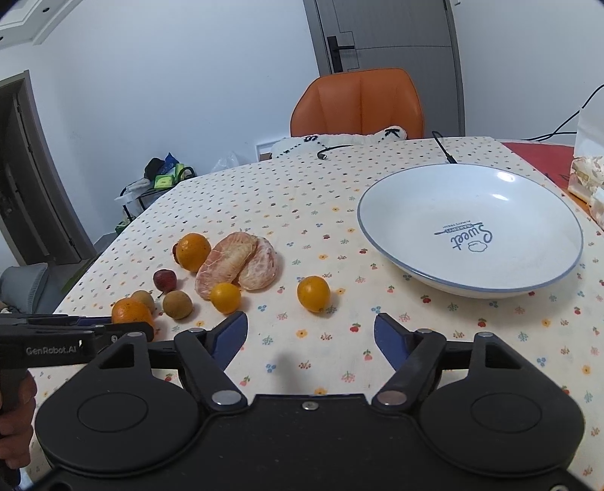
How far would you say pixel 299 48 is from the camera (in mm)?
1377

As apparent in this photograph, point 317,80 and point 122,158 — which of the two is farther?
point 122,158

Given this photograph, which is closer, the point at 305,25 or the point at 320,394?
the point at 320,394

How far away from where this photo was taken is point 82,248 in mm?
2100

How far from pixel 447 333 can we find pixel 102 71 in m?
2.554

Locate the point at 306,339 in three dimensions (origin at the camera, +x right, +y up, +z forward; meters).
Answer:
(-0.003, -0.062, 0.188)

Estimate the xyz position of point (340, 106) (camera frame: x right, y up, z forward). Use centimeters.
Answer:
(10.5, 50.5, 90.5)

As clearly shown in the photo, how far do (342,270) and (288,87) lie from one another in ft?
5.396

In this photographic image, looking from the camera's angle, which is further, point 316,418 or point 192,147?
point 192,147

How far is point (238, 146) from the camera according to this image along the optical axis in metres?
1.770

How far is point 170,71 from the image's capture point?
4.791 ft

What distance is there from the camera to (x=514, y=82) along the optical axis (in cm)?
82.5

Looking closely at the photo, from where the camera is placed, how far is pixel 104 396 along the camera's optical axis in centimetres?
4.6

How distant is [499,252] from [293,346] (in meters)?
0.189

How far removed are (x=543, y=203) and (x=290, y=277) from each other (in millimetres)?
261

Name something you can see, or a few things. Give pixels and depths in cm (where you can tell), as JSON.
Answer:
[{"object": "white bowl", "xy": [396, 249]}, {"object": "cable", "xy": [444, 149]}, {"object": "red mat", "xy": [535, 155], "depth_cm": 38.3}, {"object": "small yellow citrus", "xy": [313, 294], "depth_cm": 19.9}]

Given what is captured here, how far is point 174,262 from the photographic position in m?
0.311

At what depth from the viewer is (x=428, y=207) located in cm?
27.8
